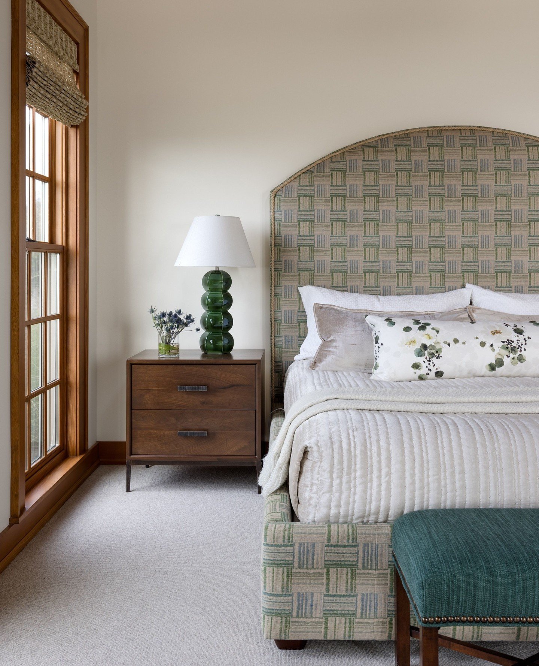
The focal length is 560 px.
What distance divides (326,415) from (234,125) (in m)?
2.13

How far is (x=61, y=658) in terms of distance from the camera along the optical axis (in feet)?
5.25

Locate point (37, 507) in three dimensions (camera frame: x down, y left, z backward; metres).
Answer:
(0.76, 1.01, -2.44)

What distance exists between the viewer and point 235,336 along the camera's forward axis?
3.38 m

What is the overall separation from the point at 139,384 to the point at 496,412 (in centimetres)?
175

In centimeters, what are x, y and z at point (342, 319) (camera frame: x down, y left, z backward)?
(-7, -38, -290)

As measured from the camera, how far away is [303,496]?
5.62ft

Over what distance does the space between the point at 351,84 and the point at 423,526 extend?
2711 millimetres

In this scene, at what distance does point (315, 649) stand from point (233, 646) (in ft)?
0.81

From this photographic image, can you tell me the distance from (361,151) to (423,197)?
0.45 metres

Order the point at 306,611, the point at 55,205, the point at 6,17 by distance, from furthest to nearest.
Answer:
the point at 55,205 > the point at 6,17 > the point at 306,611

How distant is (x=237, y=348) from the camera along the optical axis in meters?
3.37

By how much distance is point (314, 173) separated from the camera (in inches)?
129

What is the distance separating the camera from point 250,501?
2.82 meters

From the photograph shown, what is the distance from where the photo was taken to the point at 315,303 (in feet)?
10.2

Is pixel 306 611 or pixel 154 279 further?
pixel 154 279

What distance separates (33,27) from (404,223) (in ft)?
6.91

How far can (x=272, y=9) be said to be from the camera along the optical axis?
129 inches

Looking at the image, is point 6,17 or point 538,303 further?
point 538,303

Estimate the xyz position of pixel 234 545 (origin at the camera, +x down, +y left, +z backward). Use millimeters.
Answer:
(877, 144, -2316)

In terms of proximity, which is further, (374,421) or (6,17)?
(6,17)

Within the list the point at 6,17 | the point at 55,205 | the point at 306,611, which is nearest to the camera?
the point at 306,611

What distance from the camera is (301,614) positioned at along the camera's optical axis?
1.61 metres
